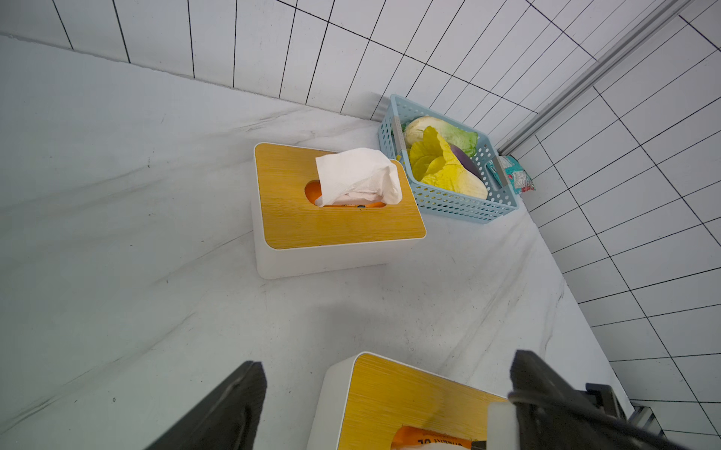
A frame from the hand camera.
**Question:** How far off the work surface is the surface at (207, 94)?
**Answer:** 0.0 cm

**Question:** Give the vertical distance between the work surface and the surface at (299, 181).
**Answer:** 9.5 cm

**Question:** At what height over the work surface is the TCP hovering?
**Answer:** 23.5 cm

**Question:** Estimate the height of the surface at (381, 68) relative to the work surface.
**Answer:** 9.4 cm

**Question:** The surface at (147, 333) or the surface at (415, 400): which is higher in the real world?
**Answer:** the surface at (415, 400)

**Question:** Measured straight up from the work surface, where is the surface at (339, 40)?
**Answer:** 11.3 cm

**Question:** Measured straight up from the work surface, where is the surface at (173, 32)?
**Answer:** 4.5 cm

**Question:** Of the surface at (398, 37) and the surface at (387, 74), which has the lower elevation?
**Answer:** the surface at (387, 74)

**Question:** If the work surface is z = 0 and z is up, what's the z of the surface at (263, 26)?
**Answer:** 9.2 cm

